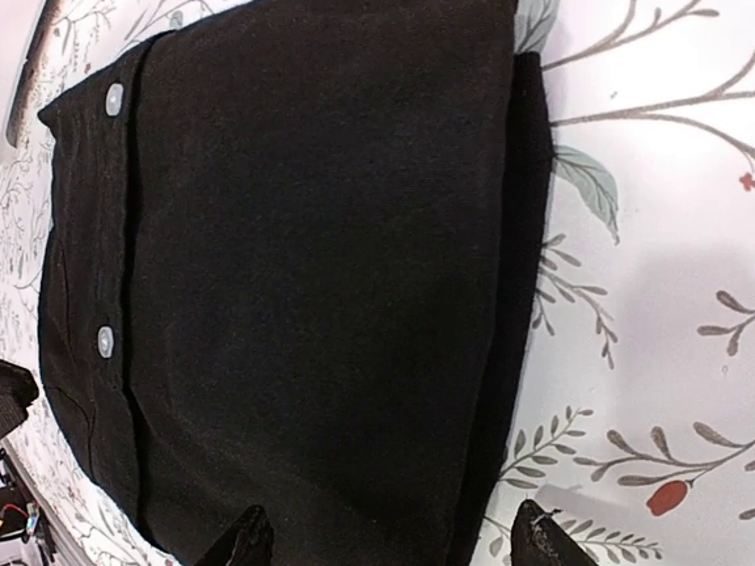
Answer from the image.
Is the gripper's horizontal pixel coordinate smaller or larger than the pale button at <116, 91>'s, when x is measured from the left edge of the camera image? larger
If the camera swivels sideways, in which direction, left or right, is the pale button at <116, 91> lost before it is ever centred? right
